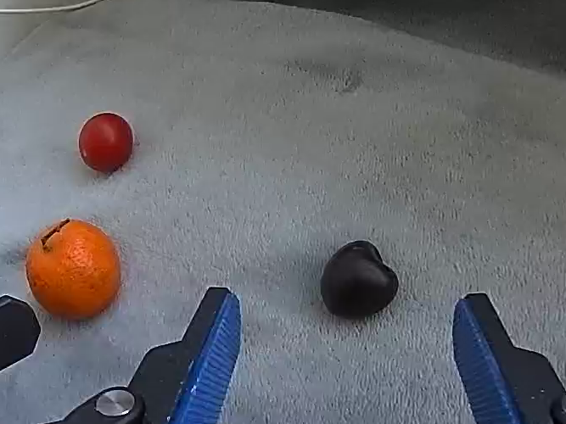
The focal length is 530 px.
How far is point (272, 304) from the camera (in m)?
0.169
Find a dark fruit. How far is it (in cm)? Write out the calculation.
Pixel: (355, 279)
Edge pixels: (332, 253), (378, 314)
Span in the image = √((378 − 332)² + (314 − 253)²) = 76 px
Real span ≈ 2.3 cm
Depth = focal length × real span ÷ span in the image = 530 × 2.3 ÷ 76 = 16.0 cm
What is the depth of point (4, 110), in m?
0.257
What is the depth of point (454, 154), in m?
0.190
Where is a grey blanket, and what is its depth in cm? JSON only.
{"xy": [423, 162], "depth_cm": 19.0}
